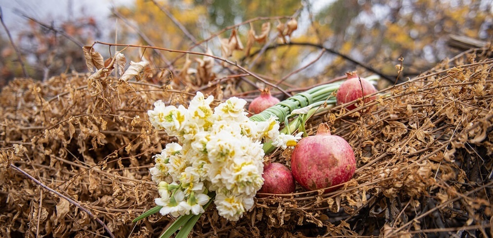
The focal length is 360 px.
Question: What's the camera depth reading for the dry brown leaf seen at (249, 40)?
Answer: 53.7 cm.

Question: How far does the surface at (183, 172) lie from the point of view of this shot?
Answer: 28.4 cm.

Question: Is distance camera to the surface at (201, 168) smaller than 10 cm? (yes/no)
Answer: No.

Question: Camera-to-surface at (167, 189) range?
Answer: 29.0 cm.

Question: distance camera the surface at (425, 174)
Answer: 27.7 cm.

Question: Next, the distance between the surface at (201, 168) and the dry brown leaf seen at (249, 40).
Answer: 30.4 cm.

